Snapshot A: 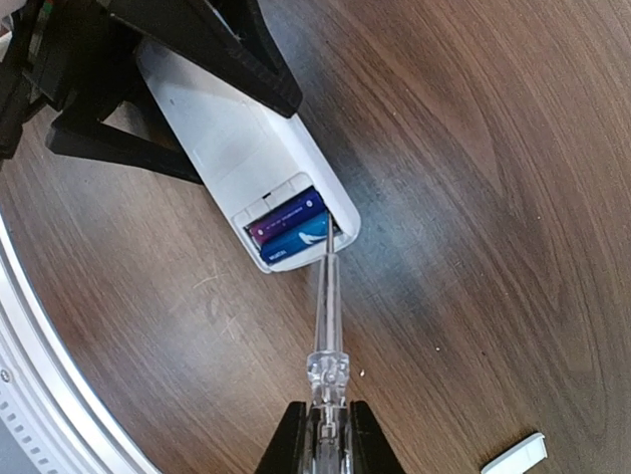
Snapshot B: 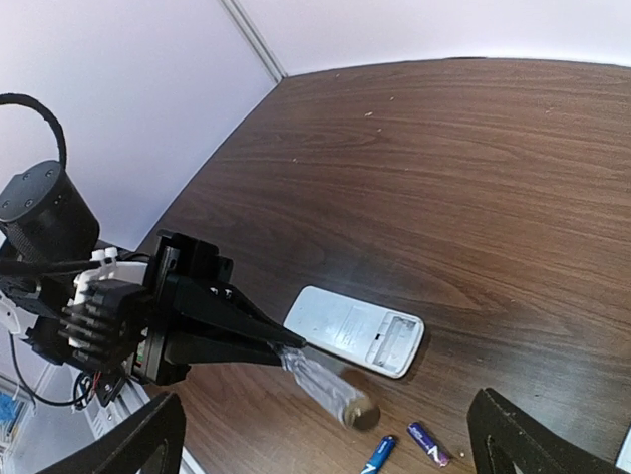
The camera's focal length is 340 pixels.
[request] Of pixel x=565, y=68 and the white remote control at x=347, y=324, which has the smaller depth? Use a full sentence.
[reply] Of pixel x=565, y=68 and the white remote control at x=347, y=324, the shallower in depth is the white remote control at x=347, y=324.
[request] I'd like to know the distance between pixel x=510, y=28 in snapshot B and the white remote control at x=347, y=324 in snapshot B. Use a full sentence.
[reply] Pixel x=510, y=28 in snapshot B and the white remote control at x=347, y=324 in snapshot B are 52.5 cm apart.
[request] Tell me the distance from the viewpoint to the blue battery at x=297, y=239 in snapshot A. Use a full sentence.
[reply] The blue battery at x=297, y=239 in snapshot A lies at roughly 13.9 cm from the camera.
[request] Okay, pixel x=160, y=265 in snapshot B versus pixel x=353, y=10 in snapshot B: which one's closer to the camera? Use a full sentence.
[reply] From the camera's viewpoint, the closer of pixel x=160, y=265 in snapshot B and pixel x=353, y=10 in snapshot B is pixel x=160, y=265 in snapshot B.
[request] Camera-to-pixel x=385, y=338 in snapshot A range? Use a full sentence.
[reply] The distance between the camera and pixel x=385, y=338 in snapshot A comes out to 16.7 cm.
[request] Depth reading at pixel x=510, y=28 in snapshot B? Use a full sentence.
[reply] The image puts pixel x=510, y=28 in snapshot B at a depth of 42.2 cm.
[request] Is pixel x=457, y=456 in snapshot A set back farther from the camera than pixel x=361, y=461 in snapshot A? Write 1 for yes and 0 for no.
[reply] 1
